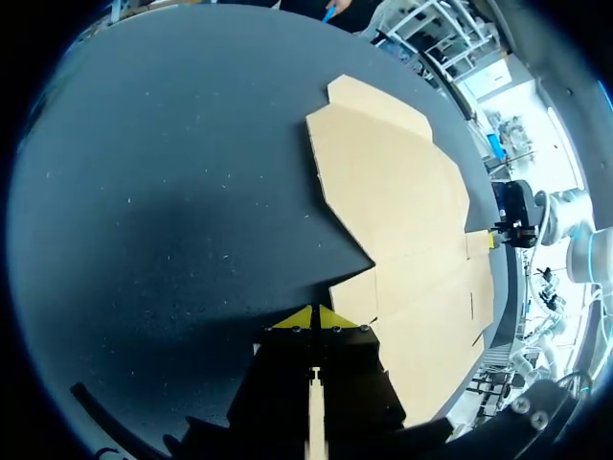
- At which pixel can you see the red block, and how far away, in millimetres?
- I'd need a view that shows the red block, and this one doesn't.
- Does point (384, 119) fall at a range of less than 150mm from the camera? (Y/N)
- N
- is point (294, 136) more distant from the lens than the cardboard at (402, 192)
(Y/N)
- N
